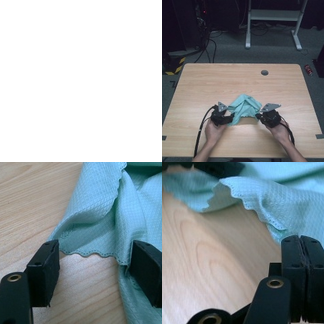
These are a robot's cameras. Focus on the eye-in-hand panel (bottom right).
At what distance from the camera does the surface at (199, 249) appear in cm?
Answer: About 17.7 cm
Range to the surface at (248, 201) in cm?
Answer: About 12.9 cm
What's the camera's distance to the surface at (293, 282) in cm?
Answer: About 7.3 cm
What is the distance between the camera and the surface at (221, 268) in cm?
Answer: About 16.4 cm
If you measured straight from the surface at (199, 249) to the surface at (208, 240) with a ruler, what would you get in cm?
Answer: About 1.1 cm
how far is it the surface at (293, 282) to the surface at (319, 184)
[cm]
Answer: About 13.9 cm
